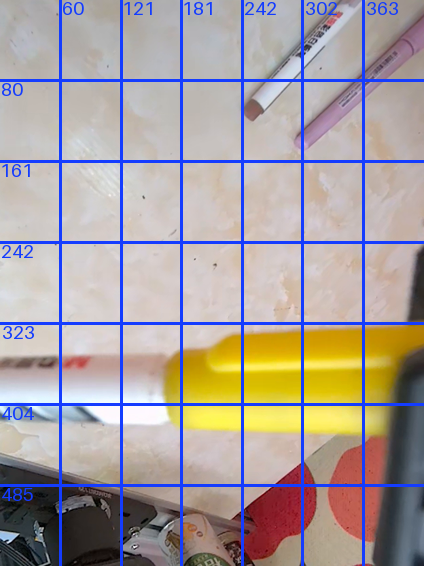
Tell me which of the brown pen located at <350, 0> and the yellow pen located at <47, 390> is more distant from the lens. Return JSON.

{"answer": "brown pen"}

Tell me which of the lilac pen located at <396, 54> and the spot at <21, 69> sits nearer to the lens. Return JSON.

{"answer": "spot at <21, 69>"}

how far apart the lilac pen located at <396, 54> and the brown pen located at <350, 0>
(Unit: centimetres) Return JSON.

{"answer_cm": 4.8}

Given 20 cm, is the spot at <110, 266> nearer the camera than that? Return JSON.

{"answer": false}

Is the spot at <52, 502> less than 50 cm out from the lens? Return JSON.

{"answer": true}

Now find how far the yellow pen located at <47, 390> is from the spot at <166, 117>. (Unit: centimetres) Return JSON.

{"answer_cm": 25.1}

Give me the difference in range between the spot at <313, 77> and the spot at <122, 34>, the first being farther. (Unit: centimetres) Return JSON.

{"answer_cm": 6.2}

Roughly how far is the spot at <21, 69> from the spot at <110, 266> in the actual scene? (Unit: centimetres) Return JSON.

{"answer_cm": 11.8}

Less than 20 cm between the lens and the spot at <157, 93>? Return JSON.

{"answer": false}

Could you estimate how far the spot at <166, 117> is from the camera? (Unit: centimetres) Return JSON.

{"answer_cm": 29.0}

